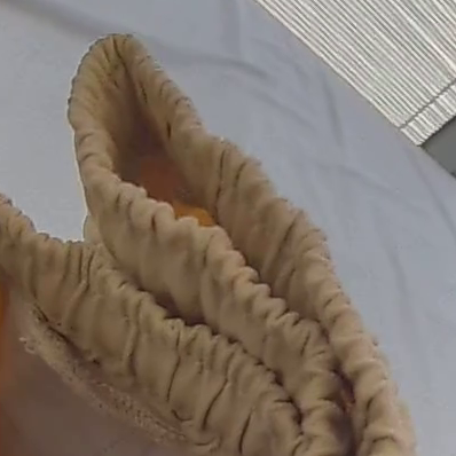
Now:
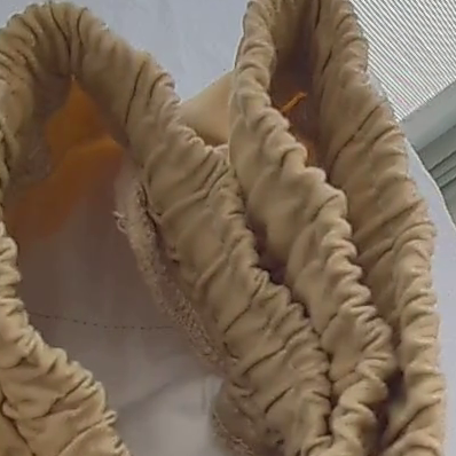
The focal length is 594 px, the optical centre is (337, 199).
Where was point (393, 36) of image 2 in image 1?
out of view
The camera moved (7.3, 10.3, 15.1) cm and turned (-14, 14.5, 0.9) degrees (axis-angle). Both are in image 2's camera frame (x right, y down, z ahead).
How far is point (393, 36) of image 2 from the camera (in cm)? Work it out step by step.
Same point in image 1: out of view, so can't triangulate
Depth ~ 158.6 cm
